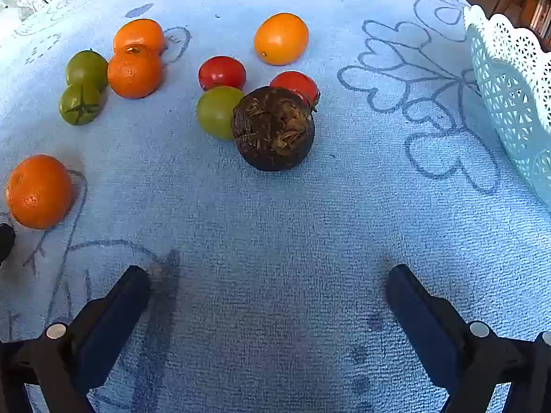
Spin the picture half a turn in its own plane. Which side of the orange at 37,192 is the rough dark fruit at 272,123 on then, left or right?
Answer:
Left.
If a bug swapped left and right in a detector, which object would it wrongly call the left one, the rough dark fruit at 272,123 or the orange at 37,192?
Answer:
The rough dark fruit.
